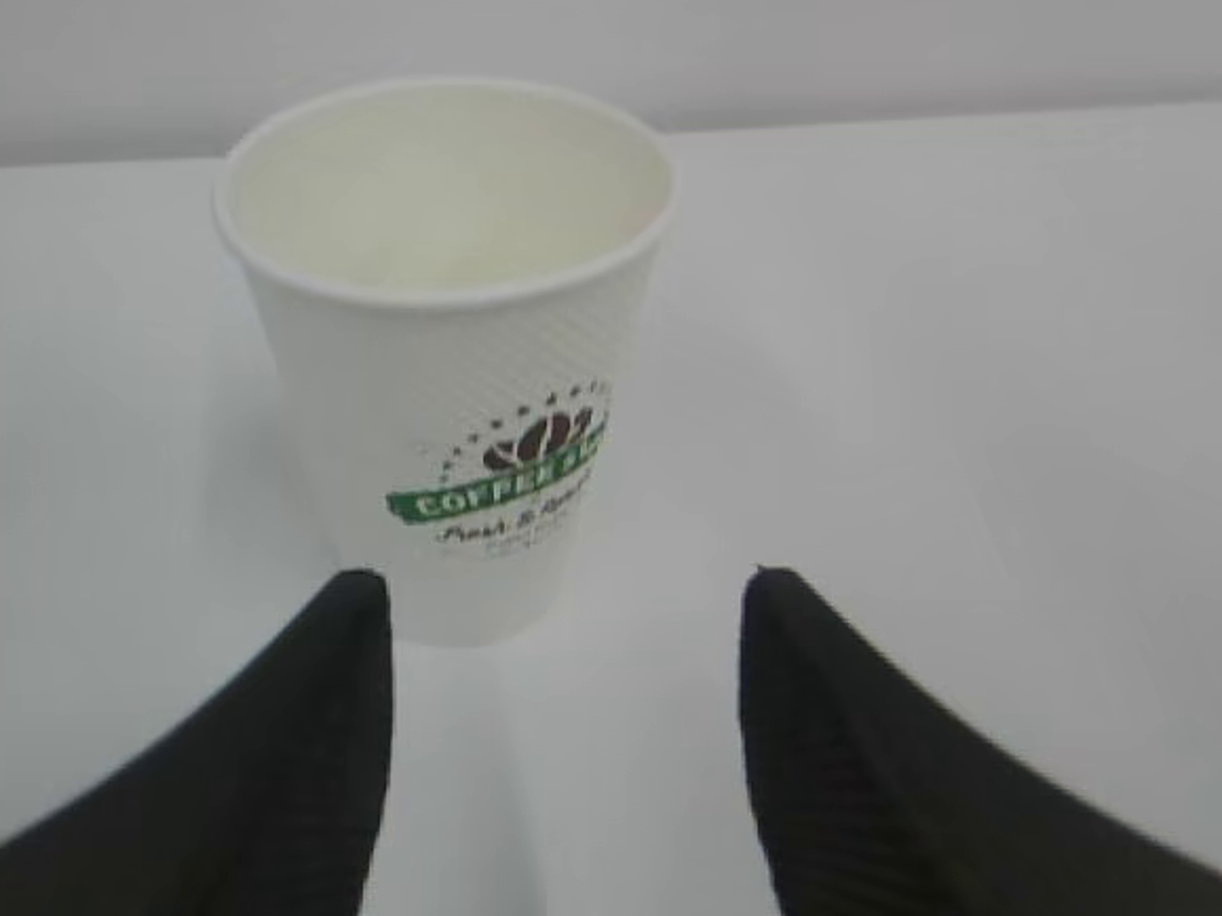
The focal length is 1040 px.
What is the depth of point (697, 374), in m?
0.348
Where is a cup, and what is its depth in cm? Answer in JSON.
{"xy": [444, 347], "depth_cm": 18.1}
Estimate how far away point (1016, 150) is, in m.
0.485
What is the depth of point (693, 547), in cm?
28.9
